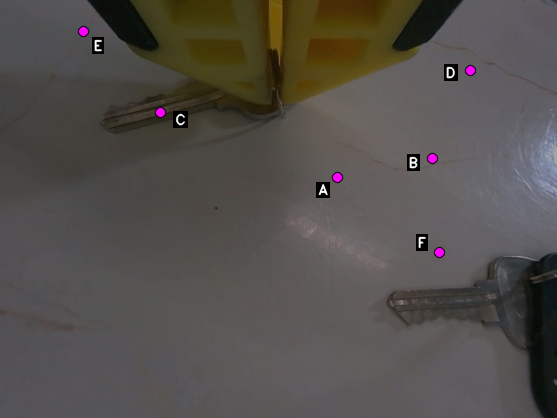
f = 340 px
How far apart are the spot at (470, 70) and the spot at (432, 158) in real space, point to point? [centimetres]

5.2cm.

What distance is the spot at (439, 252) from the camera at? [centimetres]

9.4cm.

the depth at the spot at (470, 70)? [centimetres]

13.2cm.

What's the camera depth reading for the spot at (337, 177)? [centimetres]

9.5cm.

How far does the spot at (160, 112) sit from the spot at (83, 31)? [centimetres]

3.2cm.

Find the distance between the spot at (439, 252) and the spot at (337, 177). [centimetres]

3.5cm.

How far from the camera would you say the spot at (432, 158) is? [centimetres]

10.7cm.

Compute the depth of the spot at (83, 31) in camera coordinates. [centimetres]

9.0cm.

